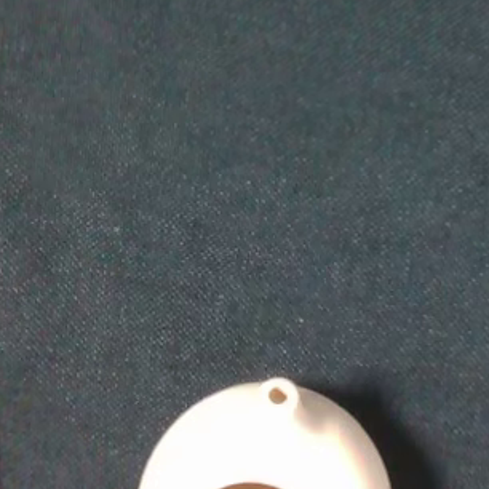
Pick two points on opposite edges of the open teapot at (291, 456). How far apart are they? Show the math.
Actual size ≈ 7.7 cm
Edges: (151, 456), (379, 456)
Apparent size = 379 - 151 = 228 px
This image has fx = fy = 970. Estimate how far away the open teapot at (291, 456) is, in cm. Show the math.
Depth = focal length · actual size / apparent size = 970 · 7.7 / 228 = 32.8 cm
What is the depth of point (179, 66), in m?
0.361
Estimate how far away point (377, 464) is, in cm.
33.0
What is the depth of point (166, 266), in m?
0.366
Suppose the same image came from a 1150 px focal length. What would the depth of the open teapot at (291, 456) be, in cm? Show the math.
Depth = focal length · actual size / apparent size = 1150 · 7.7 / 228 = 38.8 cm
